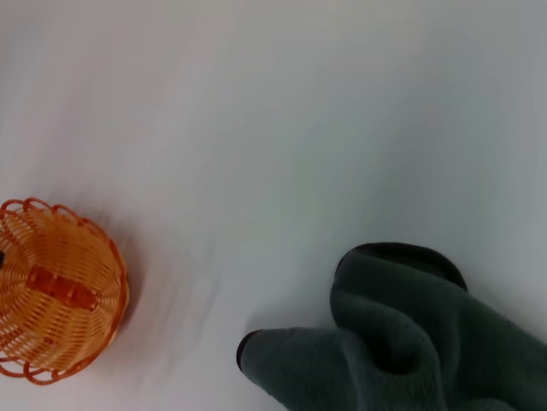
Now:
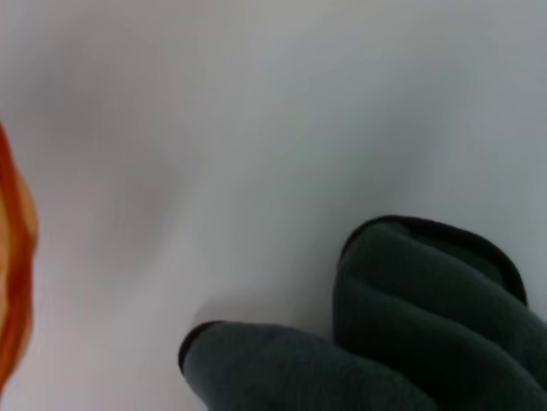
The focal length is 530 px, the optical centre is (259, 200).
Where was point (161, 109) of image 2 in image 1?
[197, 189]
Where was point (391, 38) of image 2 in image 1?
[357, 111]
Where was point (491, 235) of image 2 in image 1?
[449, 251]
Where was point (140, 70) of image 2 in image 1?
[178, 162]
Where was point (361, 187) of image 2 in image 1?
[349, 228]
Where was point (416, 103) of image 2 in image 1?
[382, 158]
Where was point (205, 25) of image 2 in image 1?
[219, 121]
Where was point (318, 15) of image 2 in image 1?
[301, 101]
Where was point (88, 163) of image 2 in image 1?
[152, 236]
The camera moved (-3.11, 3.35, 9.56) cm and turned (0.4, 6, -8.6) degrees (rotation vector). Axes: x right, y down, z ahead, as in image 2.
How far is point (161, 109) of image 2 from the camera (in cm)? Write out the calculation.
Same point in image 1: (197, 189)
Lens distortion: small
Corrected for the turn = (197, 189) rotated by (-0.4, -6, 8.6) degrees = (142, 179)
Shift in y = 179 - 109 = 70 px
Pixels from centre = 179 - 200 = -21 px
Depth = (focal length * move down - pixels from centre * move ahead) / shift = (530 * 3.35 - (-21) * 9.56) / 70 = (1775.5 - (-200.76)) / 70 = 1976.26 / 70 = 28.2 cm
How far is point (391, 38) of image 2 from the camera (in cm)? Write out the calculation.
Same point in image 1: (357, 111)
Lens distortion: small
Corrected for the turn = (357, 111) rotated by (-0.4, -6, 8.6) degrees = (312, 127)
Shift in y = 127 - 38 = 89 px
Pixels from centre = 127 - 200 = -73 px
Depth = (focal length * move down - pixels from centre * move ahead) / shift = (530 * 3.35 - (-73) * 9.56) / 89 = (1775.5 - (-697.88)) / 89 = 2473.38 / 89 = 27.8 cm
